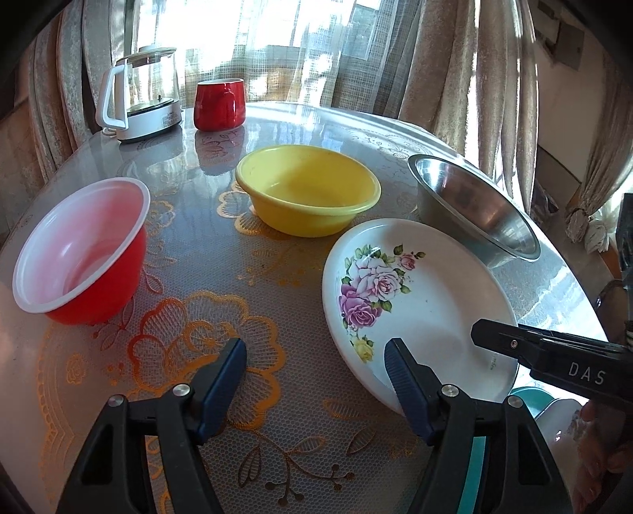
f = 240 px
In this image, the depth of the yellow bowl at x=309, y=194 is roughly 22.2 centimetres.
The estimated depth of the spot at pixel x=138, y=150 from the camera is 26.5 centimetres.
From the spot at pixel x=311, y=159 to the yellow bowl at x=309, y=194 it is 3.6 centimetres.
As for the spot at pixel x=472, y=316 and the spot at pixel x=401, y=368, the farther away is the spot at pixel x=472, y=316.
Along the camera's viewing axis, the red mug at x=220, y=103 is 27.6 centimetres out.
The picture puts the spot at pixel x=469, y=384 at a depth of 12.2 centimetres.
